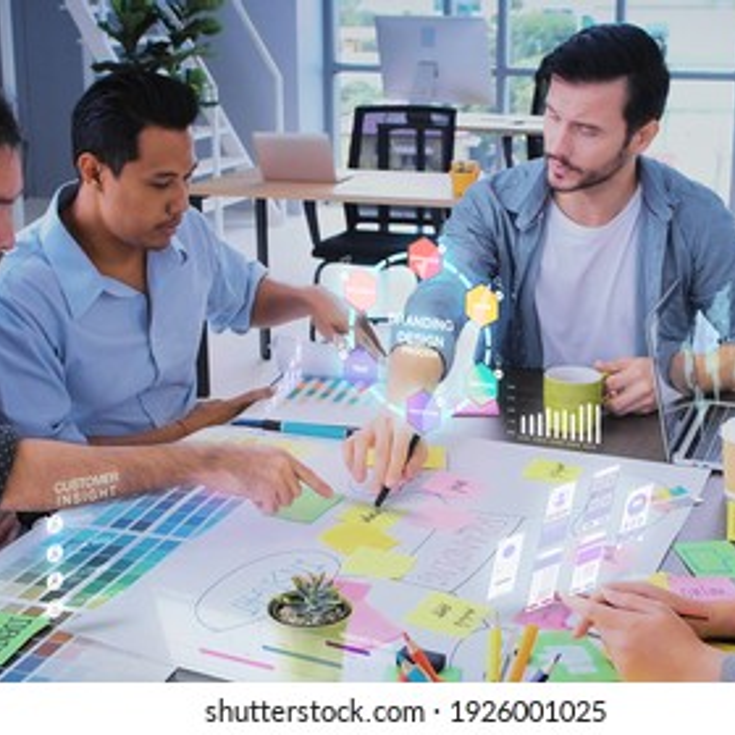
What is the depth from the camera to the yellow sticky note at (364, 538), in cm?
127.9
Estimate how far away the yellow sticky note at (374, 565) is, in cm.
121.6
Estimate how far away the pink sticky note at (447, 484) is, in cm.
142.9
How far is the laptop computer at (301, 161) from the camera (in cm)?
436.7
